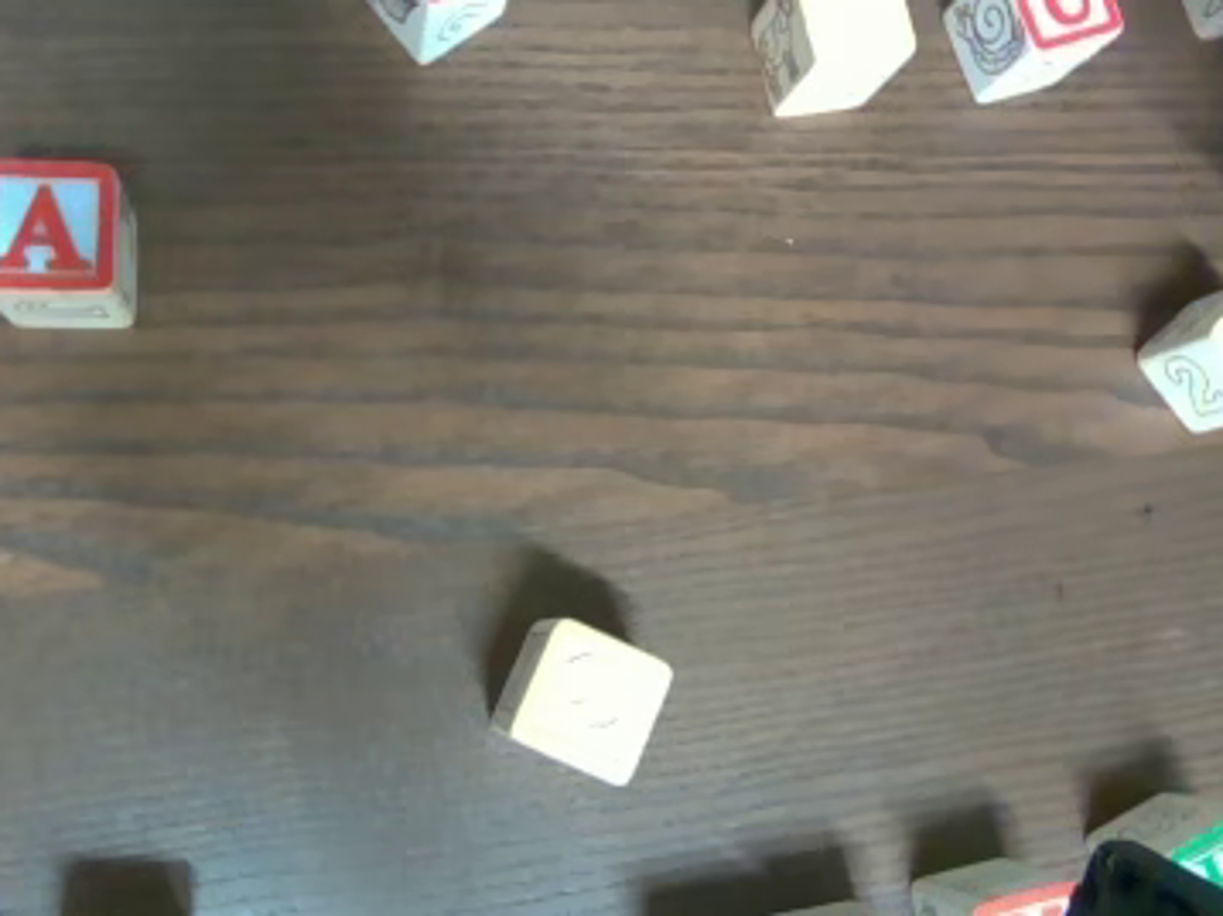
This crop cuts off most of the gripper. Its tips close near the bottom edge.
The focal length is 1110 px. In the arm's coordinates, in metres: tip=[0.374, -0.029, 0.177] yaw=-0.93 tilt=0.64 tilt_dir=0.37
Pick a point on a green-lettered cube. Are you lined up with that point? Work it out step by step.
Green-lettered cube: at (1193, 832)
Spot straight below the gripper: (372, 761)
Gap right in the picture ~ 0.207 m
Gap up in the picture ~ -0.017 m
Picture right, in the arm's axes = (cos(yaw), sin(yaw)) = (cos(-0.93), sin(-0.93)) = (0.598, -0.802)
Picture up, in the arm's axes = (-sin(yaw), cos(yaw)) = (0.802, 0.598)
Move = gap right * picture right + gap up * picture up = 0.207 * (0.598, -0.802) + (-0.017) * (0.802, 0.598) = (0.110, -0.176) m
Goal = tip + move = (0.374, -0.029) + (0.110, -0.176) = (0.484, -0.205) m
Distance to move = sqrt(0.110**2 + (-0.176)**2) = 0.208 m
Lined up (within 0.02 m)? 0.208 >= 0.02, so no
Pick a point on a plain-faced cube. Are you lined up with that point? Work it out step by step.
Plain-faced cube: at (831, 32)
Spot straight below the gripper: (372, 761)
Gap right in the picture ~ 0.109 m
Gap up in the picture ~ 0.187 m
Picture right, in the arm's axes = (cos(yaw), sin(yaw)) = (cos(-0.93), sin(-0.93)) = (0.598, -0.802)
Picture up, in the arm's axes = (-sin(yaw), cos(yaw)) = (0.802, 0.598)
Move = gap right * picture right + gap up * picture up = 0.109 * (0.598, -0.802) + 0.187 * (0.802, 0.598) = (0.215, 0.024) m
Goal = tip + move = (0.374, -0.029) + (0.215, 0.024) = (0.589, -0.005) m
Distance to move = sqrt(0.215**2 + 0.024**2) = 0.216 m
Lined up (within 0.02 m)? 0.216 >= 0.02, so no
